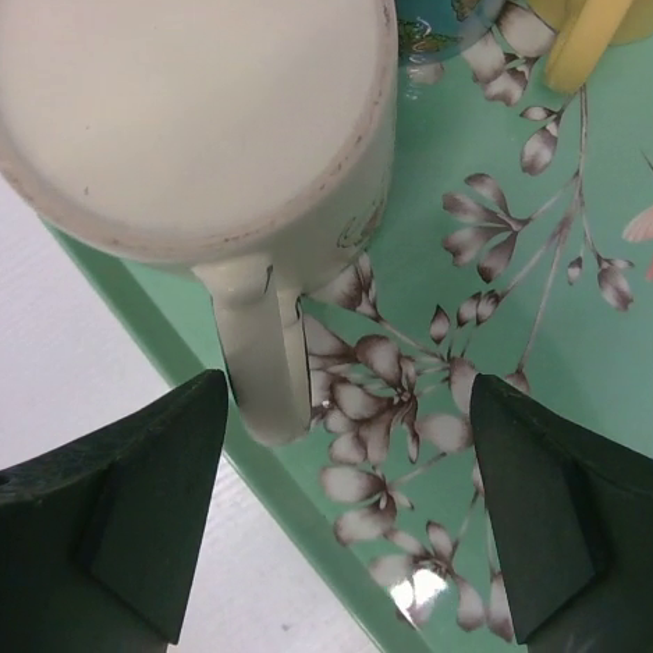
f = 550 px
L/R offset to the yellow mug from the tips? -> 7.9 cm to the right.
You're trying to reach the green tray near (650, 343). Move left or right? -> Right.
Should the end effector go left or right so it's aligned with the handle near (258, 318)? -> Left.
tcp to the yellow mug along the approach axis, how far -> 10.8 cm.
